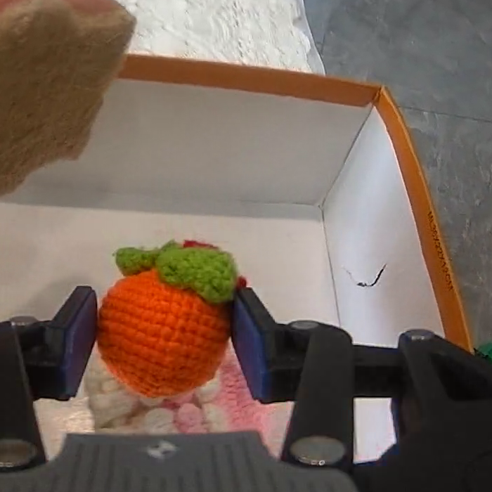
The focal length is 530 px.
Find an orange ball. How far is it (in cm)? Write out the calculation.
Pixel: (164, 340)
Edges: (100, 307), (216, 368)
Apparent size = √((216 - 100)² + (368 - 307)²) = 131 px
Actual size ≈ 3.2 cm
Depth = focal length · actual size / apparent size = 530 · 3.2 / 131 = 12.9 cm
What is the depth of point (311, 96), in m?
0.272
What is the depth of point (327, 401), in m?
0.067
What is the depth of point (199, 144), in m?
0.297
